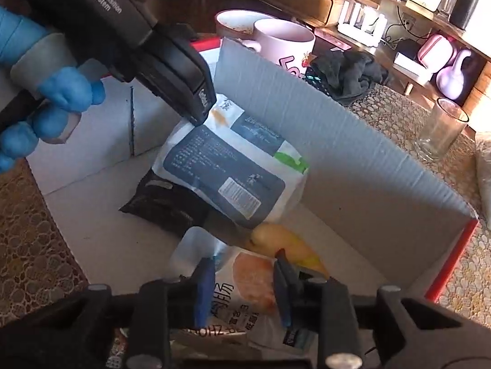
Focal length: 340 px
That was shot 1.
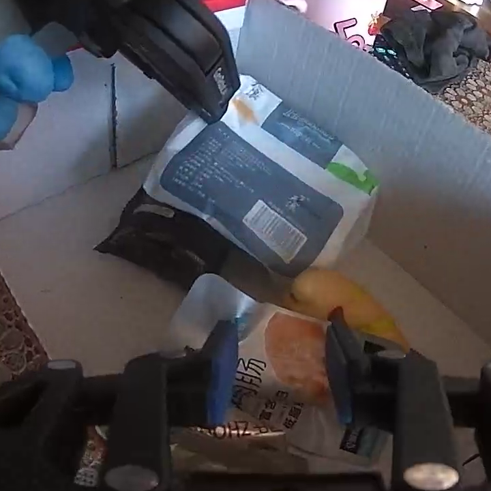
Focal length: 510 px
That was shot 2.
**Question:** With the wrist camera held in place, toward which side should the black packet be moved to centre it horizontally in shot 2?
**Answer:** Right.

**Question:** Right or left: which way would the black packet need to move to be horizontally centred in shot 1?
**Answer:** Right.

